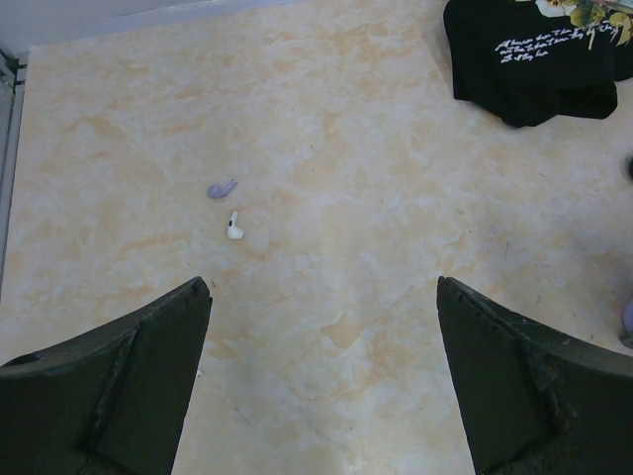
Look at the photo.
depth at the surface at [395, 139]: 17.5 inches
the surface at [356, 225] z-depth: 15.8 inches
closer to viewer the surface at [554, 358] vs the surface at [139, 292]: the surface at [554, 358]
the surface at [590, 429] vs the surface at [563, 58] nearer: the surface at [590, 429]
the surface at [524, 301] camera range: 14.4 inches
